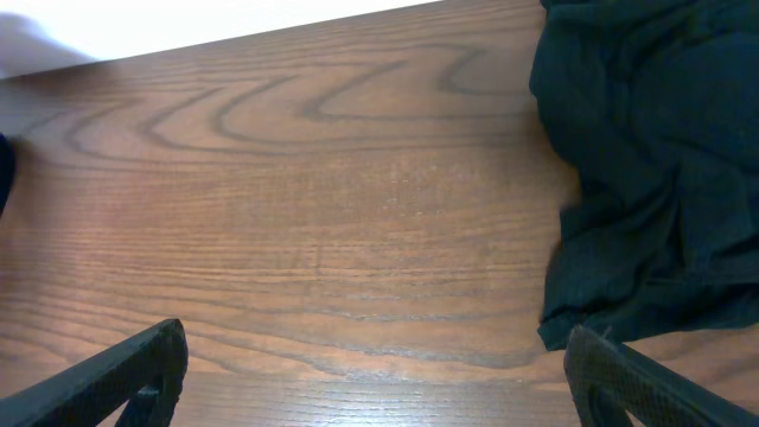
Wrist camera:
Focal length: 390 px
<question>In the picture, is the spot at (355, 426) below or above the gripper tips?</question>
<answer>below</answer>
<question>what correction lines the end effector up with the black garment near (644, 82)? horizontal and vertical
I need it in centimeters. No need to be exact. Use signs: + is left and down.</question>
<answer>-19, -4</answer>
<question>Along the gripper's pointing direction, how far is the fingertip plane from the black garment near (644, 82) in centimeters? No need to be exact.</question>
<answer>22</answer>
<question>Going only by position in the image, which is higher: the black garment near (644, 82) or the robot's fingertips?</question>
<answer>the black garment near (644, 82)</answer>
